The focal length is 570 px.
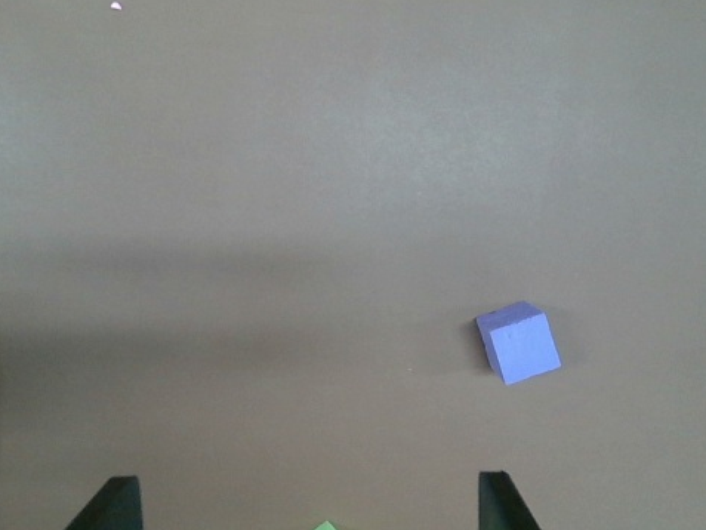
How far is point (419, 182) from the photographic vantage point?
599mm

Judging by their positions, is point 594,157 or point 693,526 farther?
point 693,526

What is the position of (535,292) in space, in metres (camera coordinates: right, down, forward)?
(0.196, 0.030, 0.618)

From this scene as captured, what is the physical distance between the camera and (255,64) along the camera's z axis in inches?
22.83

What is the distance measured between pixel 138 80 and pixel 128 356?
290 millimetres

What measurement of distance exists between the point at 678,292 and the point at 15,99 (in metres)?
0.73

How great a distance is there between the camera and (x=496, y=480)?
0.14m

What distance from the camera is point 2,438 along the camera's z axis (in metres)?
0.63

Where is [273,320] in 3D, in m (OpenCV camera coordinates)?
(-0.086, 0.060, 0.617)

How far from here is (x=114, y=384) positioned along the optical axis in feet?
2.04

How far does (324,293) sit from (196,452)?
231 mm

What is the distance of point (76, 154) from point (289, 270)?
0.819 feet

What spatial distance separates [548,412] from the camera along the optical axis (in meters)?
0.64

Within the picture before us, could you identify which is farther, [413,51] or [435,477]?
[435,477]

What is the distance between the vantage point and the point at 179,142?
589mm

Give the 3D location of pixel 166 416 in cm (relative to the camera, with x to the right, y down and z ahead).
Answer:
(-20.6, 16.8, 62.9)

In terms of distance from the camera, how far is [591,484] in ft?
2.13

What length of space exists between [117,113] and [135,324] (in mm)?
222

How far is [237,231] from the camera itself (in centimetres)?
60.3

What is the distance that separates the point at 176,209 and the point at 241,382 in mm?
199

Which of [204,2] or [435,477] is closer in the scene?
[204,2]
